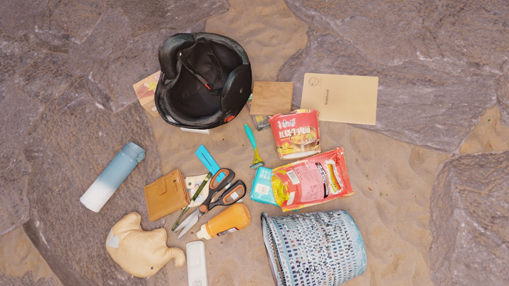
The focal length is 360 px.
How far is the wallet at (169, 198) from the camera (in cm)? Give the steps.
Opposite edges: (146, 204), (186, 185)
True size across the view ~ 12.0 cm
Size in the image = sqrt((186 - 146)**2 + (204 - 185)**2) = 44 px
Depth = focal length * true size / size in the image = 360 * 12.0 / 44 = 98.2 cm
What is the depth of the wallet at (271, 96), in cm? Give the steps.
Opposite edges: (252, 98), (292, 98)
True size across the view ~ 11.1 cm
Size in the image = 292 - 252 = 40 px
Depth = focal length * true size / size in the image = 360 * 11.1 / 40 = 99.9 cm
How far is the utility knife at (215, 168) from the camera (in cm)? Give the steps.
Opposite edges: (198, 147), (236, 197)
True size across the view ~ 17.5 cm
Size in the image = sqrt((236 - 198)**2 + (197 - 147)**2) = 63 px
Depth = focal length * true size / size in the image = 360 * 17.5 / 63 = 100.0 cm
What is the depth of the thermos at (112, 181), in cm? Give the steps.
Opposite edges: (139, 146), (86, 207)
True size across the view ~ 23.2 cm
Size in the image = sqrt((139 - 86)**2 + (207 - 146)**2) = 81 px
Depth = focal length * true size / size in the image = 360 * 23.2 / 81 = 103.1 cm
